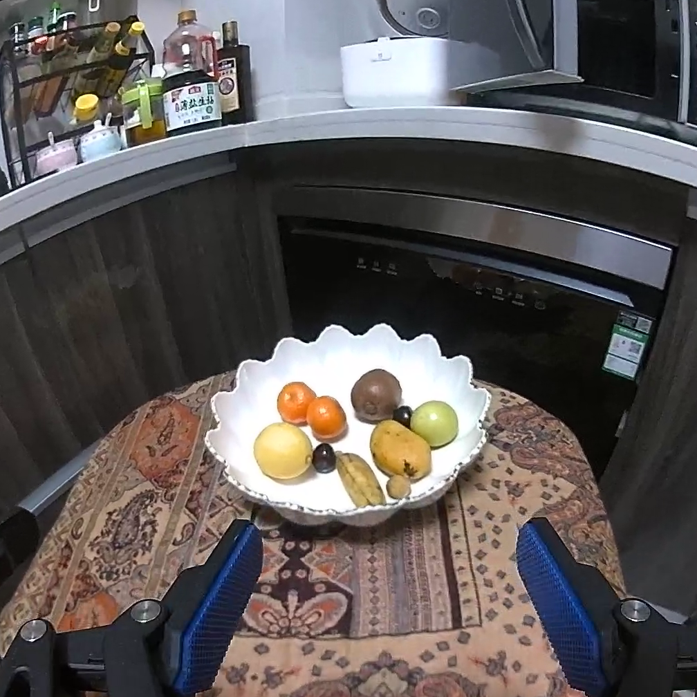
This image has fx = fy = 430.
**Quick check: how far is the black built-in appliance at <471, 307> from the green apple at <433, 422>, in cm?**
About 21.1 cm

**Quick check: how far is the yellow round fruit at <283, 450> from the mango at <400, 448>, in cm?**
About 11.1 cm

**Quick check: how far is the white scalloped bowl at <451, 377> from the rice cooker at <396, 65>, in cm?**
About 61.0 cm

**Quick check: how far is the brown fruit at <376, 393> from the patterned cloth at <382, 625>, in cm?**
About 24.1 cm

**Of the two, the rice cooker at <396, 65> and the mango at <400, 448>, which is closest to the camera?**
The mango

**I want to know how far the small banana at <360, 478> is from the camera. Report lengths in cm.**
About 38.1 cm

